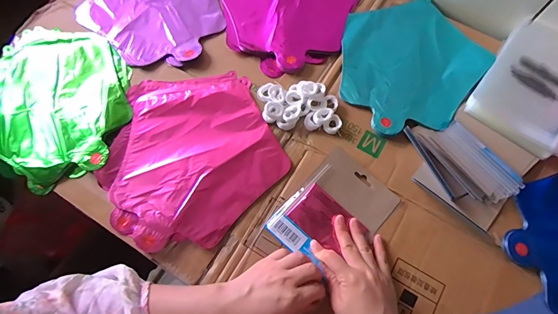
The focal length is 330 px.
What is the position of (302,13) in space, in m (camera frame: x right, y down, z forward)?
(0.040, -0.247, 0.565)

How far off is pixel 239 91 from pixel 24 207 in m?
0.810

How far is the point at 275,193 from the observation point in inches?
18.18

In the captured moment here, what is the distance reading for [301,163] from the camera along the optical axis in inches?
18.68

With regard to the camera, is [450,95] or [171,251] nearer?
[171,251]

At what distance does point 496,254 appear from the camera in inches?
16.95

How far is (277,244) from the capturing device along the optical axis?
0.443m

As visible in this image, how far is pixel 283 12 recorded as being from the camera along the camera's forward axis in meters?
0.564

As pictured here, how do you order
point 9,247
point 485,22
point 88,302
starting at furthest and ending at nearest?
point 9,247
point 485,22
point 88,302

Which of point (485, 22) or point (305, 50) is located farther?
point (485, 22)

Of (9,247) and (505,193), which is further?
(9,247)

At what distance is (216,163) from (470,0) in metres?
0.538

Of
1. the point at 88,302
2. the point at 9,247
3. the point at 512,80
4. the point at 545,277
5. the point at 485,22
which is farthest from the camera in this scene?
the point at 9,247

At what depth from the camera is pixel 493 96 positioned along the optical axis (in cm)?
48.7

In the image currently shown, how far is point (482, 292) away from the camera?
41.5 centimetres

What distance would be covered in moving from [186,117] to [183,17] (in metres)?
0.190

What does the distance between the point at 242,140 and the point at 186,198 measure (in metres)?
0.113

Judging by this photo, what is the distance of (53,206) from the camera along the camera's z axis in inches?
37.18

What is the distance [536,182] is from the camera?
1.513 ft

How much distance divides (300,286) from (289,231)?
81mm

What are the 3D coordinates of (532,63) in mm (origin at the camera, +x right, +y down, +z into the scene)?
(384, -142, 500)

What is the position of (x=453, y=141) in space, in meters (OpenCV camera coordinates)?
(0.248, -0.022, 0.471)

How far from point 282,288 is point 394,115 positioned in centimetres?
29.4
